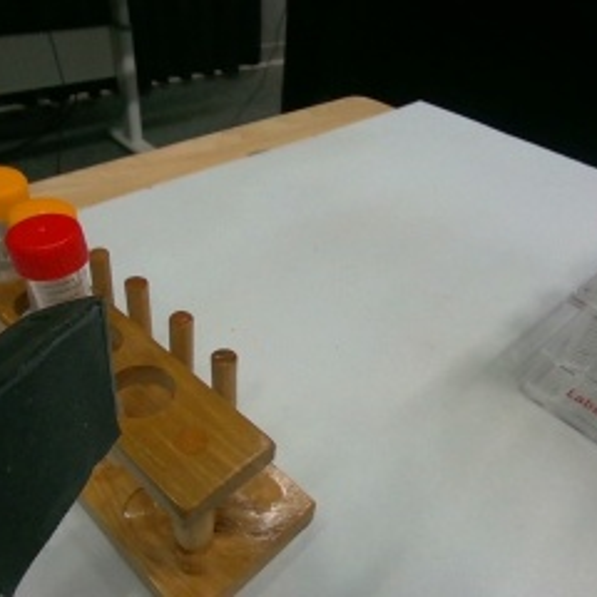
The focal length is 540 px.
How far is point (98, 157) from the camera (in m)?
1.77
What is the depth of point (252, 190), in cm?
46.4
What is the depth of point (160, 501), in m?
0.15
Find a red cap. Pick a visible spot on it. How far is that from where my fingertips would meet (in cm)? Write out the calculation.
Where the fingertips would meet: at (366, 335), depth: about 11.4 cm
Red cap: at (43, 237), depth: about 15.3 cm
Forward = object depth - fingertip depth = 15.3 - 11.4 = 3.9 cm
Right of the fingertips: about -8.8 cm
Down from the fingertips: about -2.5 cm
Total distance = sqrt(forward^2 + right^2 + down^2) = sqrt(3.9^2 + (-8.8)^2 + (-2.5)^2) = 9.9 cm
